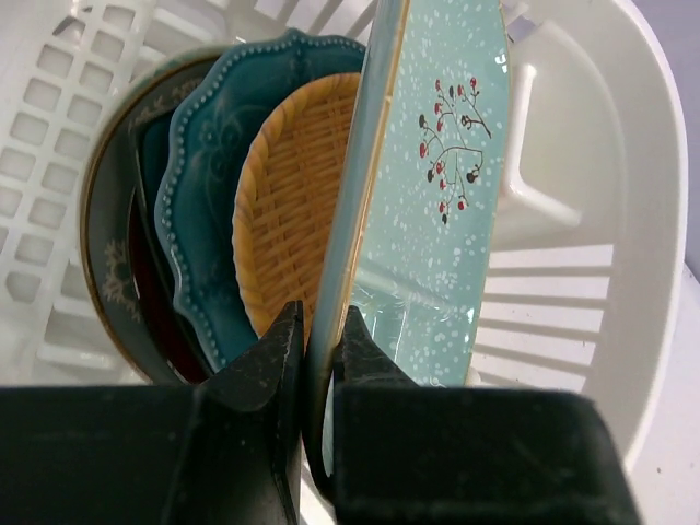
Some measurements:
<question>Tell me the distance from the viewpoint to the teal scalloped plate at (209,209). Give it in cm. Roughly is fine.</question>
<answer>Roughly 19cm</answer>
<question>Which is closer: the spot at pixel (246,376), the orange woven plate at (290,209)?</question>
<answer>The spot at pixel (246,376)</answer>
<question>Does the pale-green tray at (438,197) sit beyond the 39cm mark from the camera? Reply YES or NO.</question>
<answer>NO</answer>
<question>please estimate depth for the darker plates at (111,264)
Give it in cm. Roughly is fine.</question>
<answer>Roughly 19cm</answer>
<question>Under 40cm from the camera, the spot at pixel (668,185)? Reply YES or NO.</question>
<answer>YES</answer>
